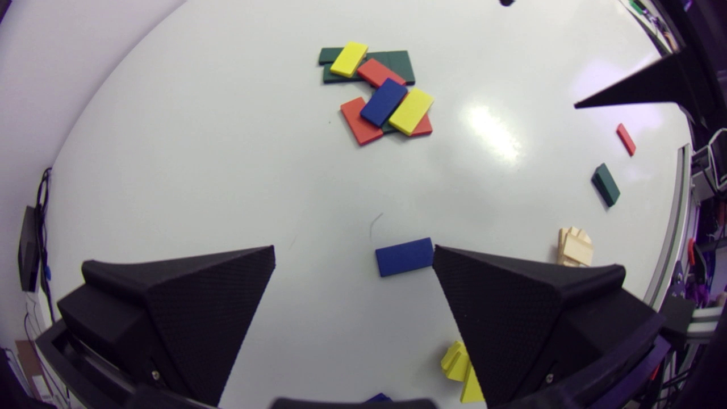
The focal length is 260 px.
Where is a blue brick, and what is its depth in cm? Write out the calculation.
Pixel: (404, 257)
Edges: (402, 243), (408, 271)
Apparent size = √((408 − 402)² + (271 − 243)²) = 29 px
Actual size ≈ 2.1 cm
Depth = focal length × actual size / apparent size = 260 × 2.1 / 29 = 18.8 cm
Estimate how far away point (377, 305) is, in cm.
17.7
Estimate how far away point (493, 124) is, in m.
0.207
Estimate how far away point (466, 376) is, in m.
0.127
